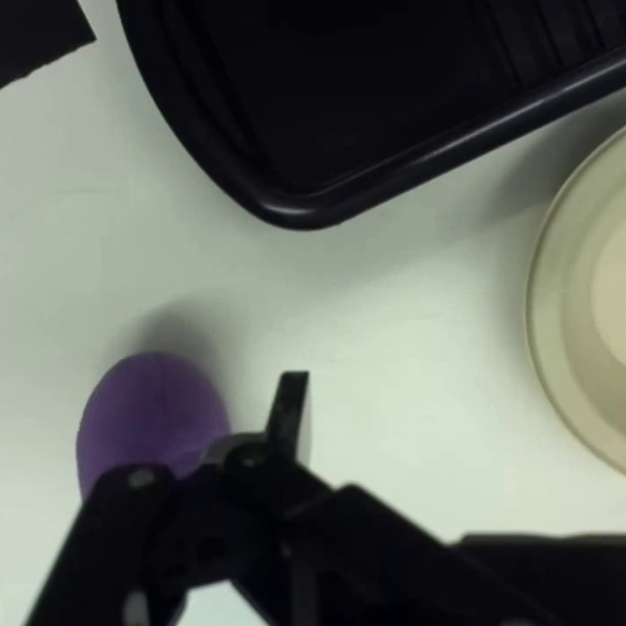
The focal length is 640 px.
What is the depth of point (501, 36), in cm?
25.7
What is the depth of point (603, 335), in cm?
28.2
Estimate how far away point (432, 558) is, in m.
0.084
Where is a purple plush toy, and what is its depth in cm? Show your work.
Position in the image: (156, 416)
Edge pixels: (79, 431), (221, 402)
Size in the image = sqrt((221 - 79)^2 + (431 - 402)^2) = 145 px
Real size: about 5.6 cm
Depth = focal length * real size / size in the image = 640 * 5.6 / 145 = 24.7 cm
